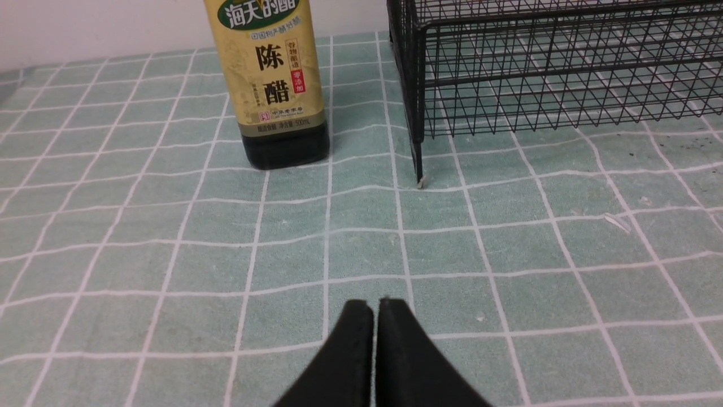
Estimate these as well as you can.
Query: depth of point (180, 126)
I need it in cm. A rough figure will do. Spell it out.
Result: Forty-four centimetres.
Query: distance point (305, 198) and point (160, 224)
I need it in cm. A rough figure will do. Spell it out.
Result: Ten centimetres.
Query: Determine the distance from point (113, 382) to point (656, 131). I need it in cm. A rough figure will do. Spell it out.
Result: Forty centimetres.
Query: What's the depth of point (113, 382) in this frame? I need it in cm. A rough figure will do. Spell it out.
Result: Twenty-six centimetres.
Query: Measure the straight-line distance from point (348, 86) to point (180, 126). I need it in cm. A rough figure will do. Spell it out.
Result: Fifteen centimetres.
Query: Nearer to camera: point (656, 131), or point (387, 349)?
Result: Point (387, 349).
